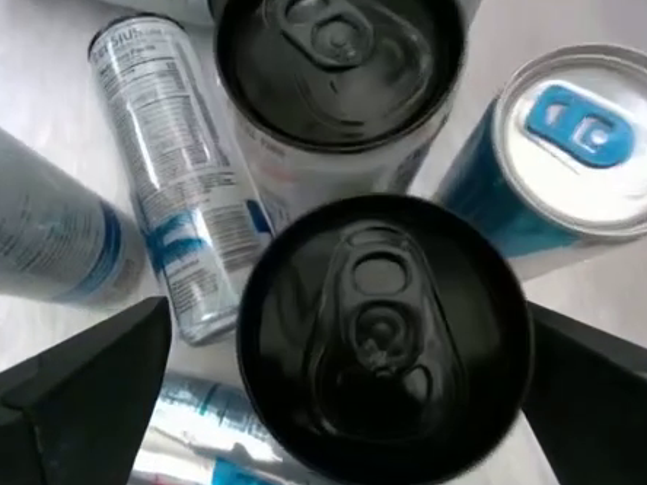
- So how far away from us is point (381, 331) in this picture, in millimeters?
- 89 mm
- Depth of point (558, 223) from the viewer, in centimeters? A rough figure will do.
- 12 cm
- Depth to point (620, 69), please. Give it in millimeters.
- 126 mm
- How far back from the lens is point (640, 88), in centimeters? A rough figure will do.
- 12 cm
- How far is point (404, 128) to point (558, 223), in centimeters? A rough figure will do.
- 5 cm
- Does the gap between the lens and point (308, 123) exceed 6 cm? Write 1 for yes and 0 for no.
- 1
